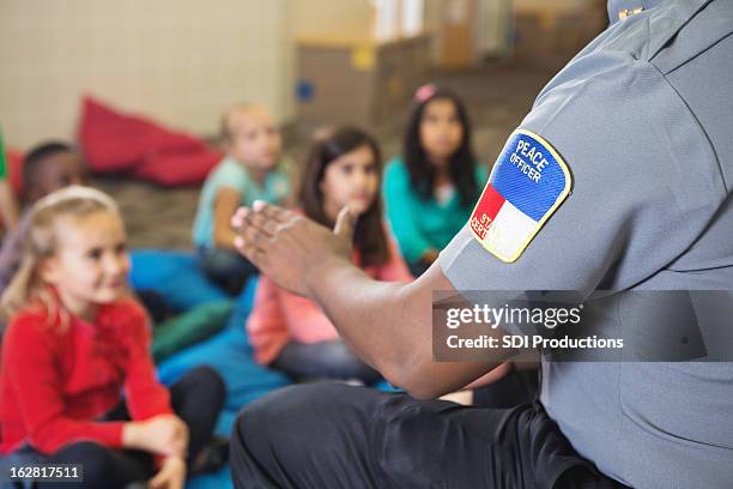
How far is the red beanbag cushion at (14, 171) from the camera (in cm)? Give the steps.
Endpoints: (19, 150), (15, 195)
Physical size ≈ 15.1 cm
Apparent size = √((19 − 15)² + (195 − 150)²) = 45 px
Focal length ≈ 890 px
Distance = focal length × physical size ÷ apparent size = 890 × 15.1 ÷ 45 = 298.6 cm
